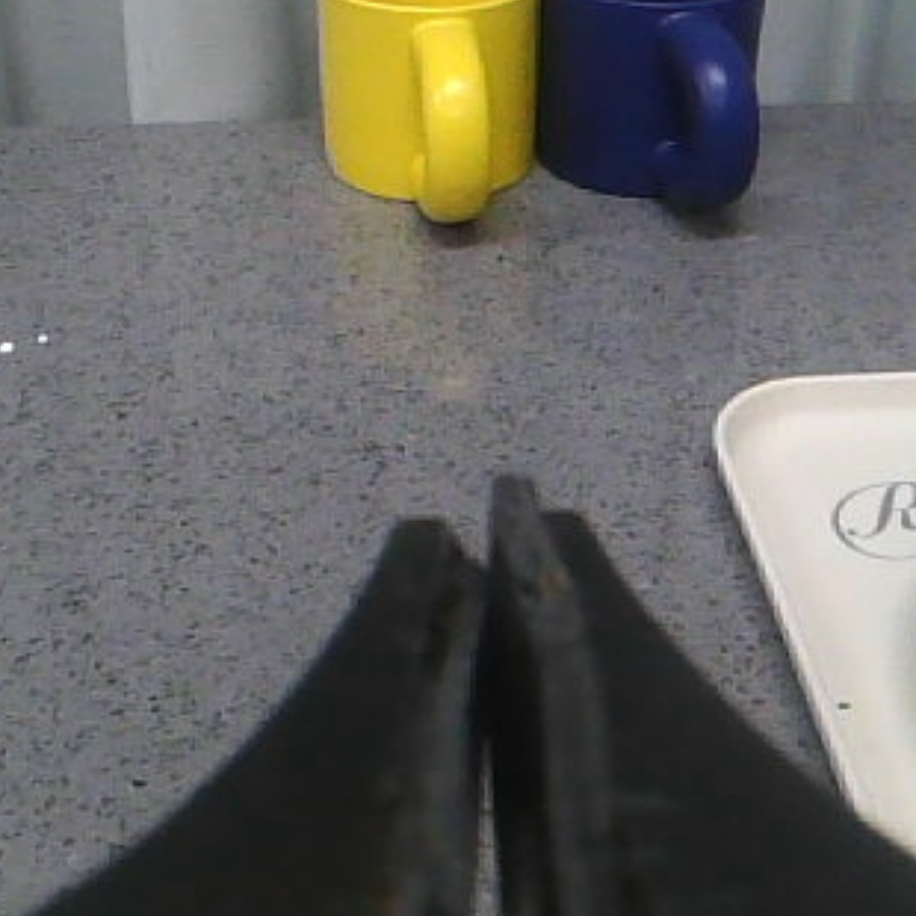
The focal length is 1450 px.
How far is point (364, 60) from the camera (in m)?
0.549
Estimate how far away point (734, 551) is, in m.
0.392
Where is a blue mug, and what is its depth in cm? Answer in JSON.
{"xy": [651, 19], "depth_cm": 53.7}
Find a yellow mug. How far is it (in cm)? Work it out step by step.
Position in the image: (429, 22)
Edge pixels: (323, 81), (533, 81)
Size in the image = 533 - 323 = 210 px
Real size ≈ 8.3 cm
Depth = focal length * real size / size in the image = 1450 * 8.3 / 210 = 57.3 cm
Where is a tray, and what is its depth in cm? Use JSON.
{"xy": [849, 471], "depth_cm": 42.2}
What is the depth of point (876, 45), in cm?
66.6
